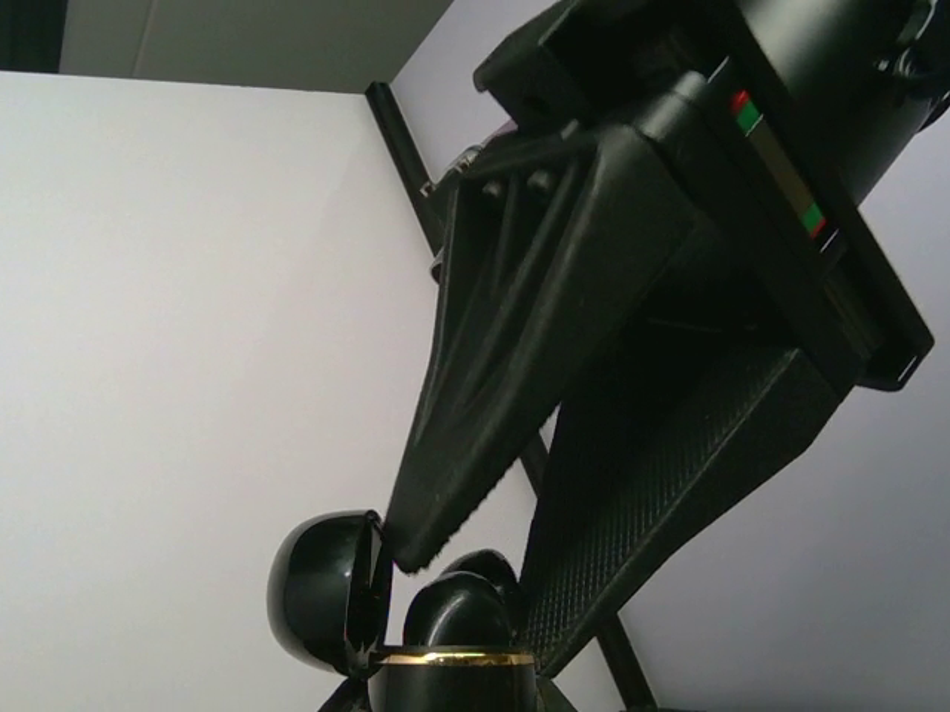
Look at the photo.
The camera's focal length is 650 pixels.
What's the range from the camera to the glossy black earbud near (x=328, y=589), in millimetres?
107

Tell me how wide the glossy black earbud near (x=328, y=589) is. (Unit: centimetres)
2.1

